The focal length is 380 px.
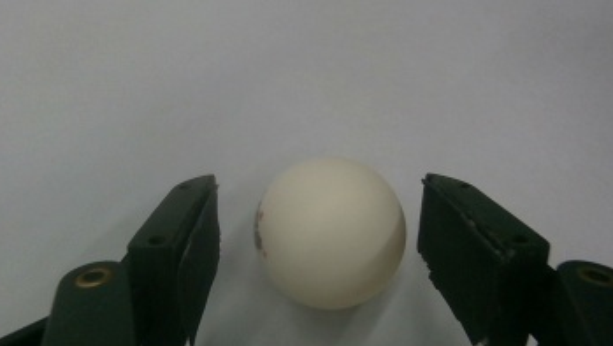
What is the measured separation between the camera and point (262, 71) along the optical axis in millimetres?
165

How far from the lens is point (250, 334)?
105mm

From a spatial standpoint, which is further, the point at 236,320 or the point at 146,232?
the point at 236,320

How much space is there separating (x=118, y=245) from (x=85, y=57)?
3.54 inches

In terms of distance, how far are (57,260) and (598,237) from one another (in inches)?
7.07

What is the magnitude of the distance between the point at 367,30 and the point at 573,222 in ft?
0.39

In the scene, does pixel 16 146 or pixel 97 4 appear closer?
pixel 16 146

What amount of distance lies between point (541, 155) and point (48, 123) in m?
0.19

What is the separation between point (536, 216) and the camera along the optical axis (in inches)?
5.55

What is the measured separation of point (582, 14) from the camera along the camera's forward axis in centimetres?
22.2

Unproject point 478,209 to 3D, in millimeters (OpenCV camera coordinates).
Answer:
(35, 8, 79)

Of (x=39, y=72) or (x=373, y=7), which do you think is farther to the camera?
(x=373, y=7)

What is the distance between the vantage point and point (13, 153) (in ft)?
0.41

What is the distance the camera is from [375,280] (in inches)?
3.66

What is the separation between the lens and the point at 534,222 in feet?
0.46

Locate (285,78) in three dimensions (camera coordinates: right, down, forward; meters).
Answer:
(-0.009, -0.041, 0.164)

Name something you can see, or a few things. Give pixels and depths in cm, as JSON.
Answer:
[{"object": "ball", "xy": [329, 230], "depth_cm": 8.7}]

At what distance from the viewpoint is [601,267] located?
6.7 centimetres
